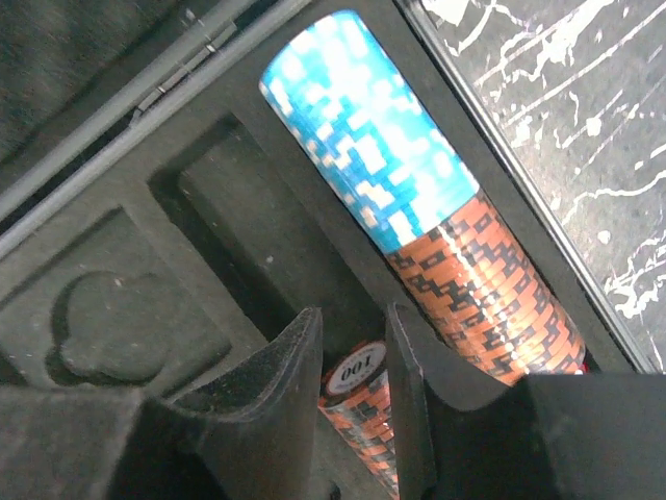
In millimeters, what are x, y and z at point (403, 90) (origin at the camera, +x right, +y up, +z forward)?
(21, 48, 136)

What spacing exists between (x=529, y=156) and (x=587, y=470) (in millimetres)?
181

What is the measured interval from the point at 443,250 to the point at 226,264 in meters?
0.09

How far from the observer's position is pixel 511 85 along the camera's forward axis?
7.39 inches

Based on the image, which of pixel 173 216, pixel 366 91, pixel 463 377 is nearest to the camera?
pixel 463 377

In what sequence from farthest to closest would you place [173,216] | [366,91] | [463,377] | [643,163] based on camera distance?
[643,163] → [173,216] → [366,91] → [463,377]

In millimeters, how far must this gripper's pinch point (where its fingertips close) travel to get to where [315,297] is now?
36

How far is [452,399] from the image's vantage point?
72mm

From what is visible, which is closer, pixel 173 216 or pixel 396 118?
pixel 396 118

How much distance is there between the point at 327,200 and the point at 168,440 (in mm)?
114

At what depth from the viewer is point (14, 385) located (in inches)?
7.45

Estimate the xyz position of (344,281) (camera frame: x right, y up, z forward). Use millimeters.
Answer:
(5, -13, 180)

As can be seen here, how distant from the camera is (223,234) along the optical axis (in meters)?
0.18

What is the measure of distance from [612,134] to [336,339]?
147 mm

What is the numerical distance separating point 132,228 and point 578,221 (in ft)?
0.61

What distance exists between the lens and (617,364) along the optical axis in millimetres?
155

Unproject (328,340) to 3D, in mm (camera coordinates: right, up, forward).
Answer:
(-2, -37, 186)

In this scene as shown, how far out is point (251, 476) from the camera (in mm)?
72

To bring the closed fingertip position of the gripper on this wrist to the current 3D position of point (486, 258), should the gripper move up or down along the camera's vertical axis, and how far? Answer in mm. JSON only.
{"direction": "up", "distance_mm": 18}

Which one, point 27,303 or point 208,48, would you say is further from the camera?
point 27,303

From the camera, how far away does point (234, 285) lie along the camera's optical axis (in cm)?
17.1

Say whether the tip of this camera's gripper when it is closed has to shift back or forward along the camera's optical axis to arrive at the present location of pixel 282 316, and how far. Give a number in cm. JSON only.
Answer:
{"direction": "forward", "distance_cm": 3.7}

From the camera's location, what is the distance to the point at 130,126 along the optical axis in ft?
0.51

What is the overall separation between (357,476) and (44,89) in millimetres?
177

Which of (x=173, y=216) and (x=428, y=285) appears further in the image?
(x=173, y=216)

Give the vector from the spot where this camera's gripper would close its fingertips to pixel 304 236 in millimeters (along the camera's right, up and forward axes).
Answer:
(-18, 26, 30)

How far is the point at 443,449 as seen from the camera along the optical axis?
0.241 feet
